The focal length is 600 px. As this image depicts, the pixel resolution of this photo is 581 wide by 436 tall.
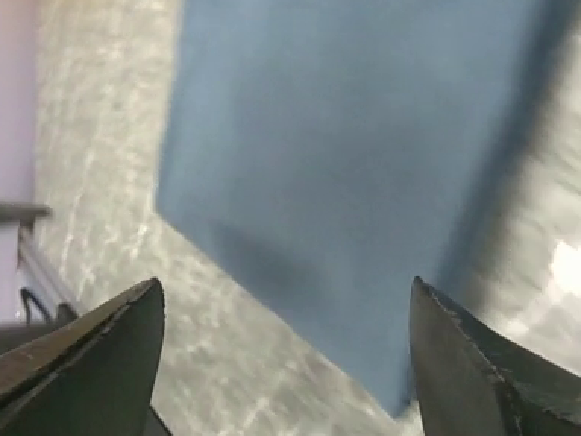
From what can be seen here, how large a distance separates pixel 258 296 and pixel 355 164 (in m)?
0.114

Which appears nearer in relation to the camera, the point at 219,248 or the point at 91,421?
the point at 91,421

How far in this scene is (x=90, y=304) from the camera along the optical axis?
646 mm

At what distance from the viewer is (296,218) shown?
309 mm

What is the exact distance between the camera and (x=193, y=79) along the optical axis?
1.259 feet

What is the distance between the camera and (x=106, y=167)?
1.894ft

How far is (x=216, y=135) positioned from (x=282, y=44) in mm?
79

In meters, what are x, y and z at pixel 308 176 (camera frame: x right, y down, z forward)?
(0.009, -0.020, 0.298)

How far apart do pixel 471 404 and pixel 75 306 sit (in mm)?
663

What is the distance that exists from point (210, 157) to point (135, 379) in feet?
0.830

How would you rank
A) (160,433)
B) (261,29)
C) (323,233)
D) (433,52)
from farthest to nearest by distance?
1. (160,433)
2. (261,29)
3. (323,233)
4. (433,52)

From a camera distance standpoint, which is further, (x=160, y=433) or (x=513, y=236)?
(x=160, y=433)

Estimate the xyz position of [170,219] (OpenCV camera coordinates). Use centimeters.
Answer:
(-8.4, 0.1, 42.1)

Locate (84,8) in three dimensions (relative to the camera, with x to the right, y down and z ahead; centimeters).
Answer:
(-20.4, -20.7, 59.2)

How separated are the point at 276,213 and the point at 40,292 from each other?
0.579 metres

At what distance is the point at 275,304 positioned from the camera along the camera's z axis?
0.335 meters

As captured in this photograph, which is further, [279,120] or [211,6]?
[211,6]

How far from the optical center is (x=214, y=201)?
1.216 ft

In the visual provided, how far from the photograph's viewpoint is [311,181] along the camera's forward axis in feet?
0.976

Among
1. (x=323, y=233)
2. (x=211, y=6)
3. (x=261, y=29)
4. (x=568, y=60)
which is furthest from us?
(x=211, y=6)

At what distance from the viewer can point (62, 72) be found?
658 millimetres

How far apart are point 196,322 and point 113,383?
13.84 inches

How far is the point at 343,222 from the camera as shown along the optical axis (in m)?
0.282
